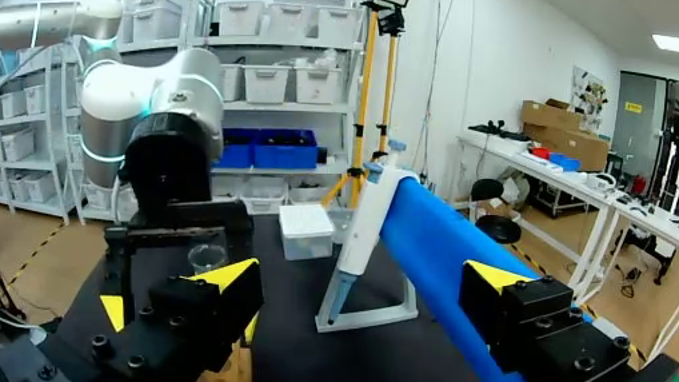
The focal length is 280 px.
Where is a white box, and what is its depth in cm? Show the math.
Location: (306, 223)
Edge pixels: (281, 233), (333, 230)
Span in pixels = √((333 - 281)² + (233 - 230)²) = 52 px
Real span ≈ 10.4 cm
Depth = focal length · real span / span in pixels = 280 · 10.4 / 52 = 56.0 cm
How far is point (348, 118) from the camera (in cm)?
231.4
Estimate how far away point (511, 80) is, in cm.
279.4
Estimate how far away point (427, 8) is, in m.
2.298
